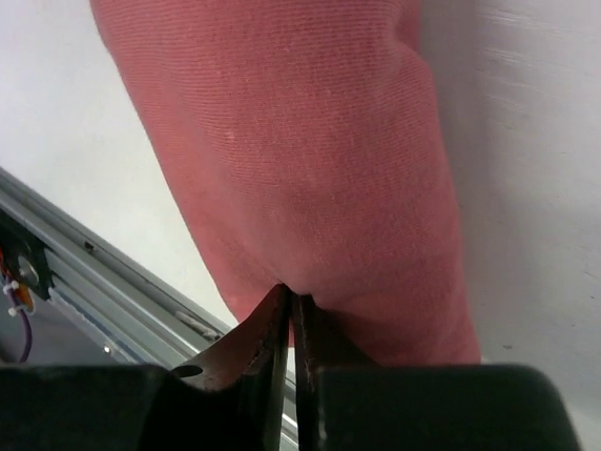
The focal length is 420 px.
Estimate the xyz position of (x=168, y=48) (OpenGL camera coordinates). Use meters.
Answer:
(-0.033, 0.044, -0.104)

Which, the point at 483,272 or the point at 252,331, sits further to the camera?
the point at 483,272

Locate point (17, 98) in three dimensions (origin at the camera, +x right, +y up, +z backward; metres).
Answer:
(-0.168, 0.075, -0.249)

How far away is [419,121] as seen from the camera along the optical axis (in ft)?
0.333

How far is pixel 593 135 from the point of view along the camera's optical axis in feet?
0.315

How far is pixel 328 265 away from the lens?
0.114 meters

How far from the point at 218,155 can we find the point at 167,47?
2.9 centimetres

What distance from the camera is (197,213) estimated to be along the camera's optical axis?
5.67 inches

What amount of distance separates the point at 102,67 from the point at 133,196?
0.211 ft

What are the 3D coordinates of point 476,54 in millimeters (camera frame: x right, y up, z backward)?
(44, 43, -103)

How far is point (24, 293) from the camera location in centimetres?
41.8

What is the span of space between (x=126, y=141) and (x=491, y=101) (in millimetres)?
167

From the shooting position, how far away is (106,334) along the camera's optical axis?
1.053 feet

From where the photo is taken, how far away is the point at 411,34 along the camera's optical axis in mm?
102

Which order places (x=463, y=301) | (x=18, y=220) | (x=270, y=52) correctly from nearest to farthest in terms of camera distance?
(x=270, y=52)
(x=463, y=301)
(x=18, y=220)

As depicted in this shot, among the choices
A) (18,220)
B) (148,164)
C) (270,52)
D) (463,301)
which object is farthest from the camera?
(18,220)

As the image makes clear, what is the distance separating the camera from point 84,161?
9.32 inches

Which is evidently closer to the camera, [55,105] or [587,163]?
[587,163]

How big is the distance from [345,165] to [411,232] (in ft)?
0.080

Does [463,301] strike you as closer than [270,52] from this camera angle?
No

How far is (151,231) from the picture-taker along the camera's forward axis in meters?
0.227

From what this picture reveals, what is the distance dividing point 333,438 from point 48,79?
0.827ft

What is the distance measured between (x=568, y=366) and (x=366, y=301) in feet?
0.216
